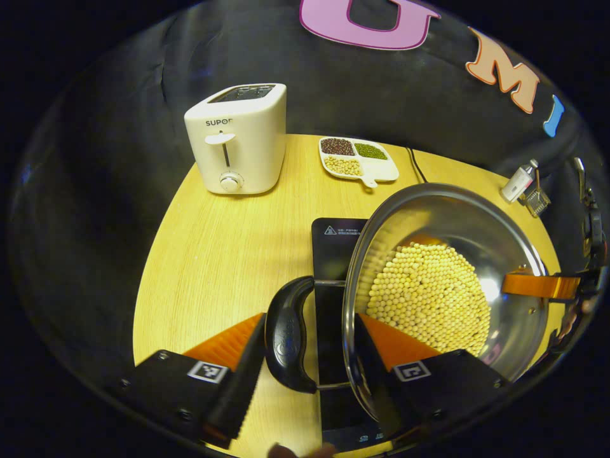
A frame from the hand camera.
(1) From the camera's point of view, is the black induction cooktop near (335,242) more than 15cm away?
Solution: yep
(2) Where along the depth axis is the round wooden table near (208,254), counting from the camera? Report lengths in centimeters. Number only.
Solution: 23.5
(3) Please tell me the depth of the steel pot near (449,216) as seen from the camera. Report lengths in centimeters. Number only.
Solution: 17.9
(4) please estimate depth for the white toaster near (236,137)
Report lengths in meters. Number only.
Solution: 0.210
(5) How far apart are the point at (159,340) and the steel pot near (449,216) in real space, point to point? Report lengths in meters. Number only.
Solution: 0.364
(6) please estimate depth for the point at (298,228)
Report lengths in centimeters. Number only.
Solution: 27.4
